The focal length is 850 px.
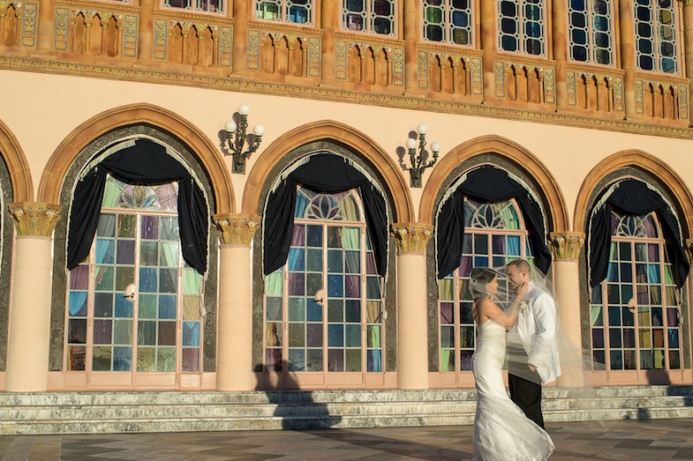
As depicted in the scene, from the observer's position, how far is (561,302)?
53.8ft

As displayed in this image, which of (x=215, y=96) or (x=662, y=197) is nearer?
(x=215, y=96)

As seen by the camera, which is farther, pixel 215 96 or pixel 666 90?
pixel 666 90

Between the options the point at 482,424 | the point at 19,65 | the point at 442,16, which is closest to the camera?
the point at 482,424

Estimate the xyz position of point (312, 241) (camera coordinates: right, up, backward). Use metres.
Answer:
(-0.61, -0.19, -15.45)

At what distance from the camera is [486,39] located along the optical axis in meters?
16.5

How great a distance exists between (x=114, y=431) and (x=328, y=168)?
20.0ft

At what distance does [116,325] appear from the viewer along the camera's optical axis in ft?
46.8

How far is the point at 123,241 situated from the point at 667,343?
10941 millimetres

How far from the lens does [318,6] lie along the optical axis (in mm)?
15770

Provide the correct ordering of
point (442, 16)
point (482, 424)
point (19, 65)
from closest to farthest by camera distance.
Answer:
point (482, 424) < point (19, 65) < point (442, 16)

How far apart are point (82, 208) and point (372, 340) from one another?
553 cm

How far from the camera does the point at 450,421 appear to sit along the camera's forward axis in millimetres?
12825

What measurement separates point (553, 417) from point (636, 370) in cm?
450

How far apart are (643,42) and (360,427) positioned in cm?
1059

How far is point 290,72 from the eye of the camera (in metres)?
15.4

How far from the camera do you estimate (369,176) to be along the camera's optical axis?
15734mm

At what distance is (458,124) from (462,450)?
8.26 meters

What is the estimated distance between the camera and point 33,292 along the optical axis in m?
13.5

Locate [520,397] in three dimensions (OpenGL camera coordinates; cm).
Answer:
(154, -149, -750)

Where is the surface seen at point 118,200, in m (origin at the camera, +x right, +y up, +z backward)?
(-3.89, 0.51, -14.67)

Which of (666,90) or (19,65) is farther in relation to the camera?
(666,90)

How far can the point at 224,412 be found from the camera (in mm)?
12608
